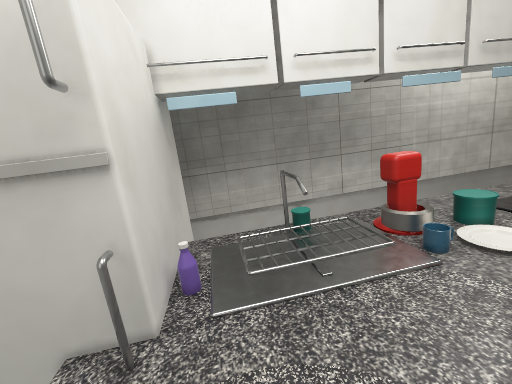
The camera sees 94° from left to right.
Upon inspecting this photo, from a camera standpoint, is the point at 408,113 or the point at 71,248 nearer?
the point at 71,248

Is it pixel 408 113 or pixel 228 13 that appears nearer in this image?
pixel 228 13

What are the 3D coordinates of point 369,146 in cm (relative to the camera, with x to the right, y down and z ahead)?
(104.1, -41.7, 218.7)

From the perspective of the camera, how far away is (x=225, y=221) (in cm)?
212.7

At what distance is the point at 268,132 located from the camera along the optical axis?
1997mm

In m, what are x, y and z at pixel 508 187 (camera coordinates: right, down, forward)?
(1.688, -0.030, 1.593)

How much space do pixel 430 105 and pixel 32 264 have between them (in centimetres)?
289.3

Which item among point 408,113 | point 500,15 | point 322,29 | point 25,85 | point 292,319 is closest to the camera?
point 25,85

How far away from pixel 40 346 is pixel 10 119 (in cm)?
57.8

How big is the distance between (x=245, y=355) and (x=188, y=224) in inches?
43.87

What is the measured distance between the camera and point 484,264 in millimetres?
826

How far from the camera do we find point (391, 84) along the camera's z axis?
211.2cm

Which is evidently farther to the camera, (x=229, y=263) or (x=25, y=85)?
(x=229, y=263)

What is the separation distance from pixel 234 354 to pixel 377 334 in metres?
0.365

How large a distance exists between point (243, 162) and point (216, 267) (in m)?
1.154

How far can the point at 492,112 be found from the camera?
7.733ft

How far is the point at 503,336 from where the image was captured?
556mm

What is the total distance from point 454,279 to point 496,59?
1562 mm

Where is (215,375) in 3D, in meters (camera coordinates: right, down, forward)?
(-0.093, 0.423, 0.549)

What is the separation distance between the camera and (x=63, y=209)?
1.892 feet

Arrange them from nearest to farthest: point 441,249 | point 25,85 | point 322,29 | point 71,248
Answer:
point 25,85 → point 71,248 → point 441,249 → point 322,29

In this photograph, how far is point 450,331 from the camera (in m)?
0.586

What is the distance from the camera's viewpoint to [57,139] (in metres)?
0.547
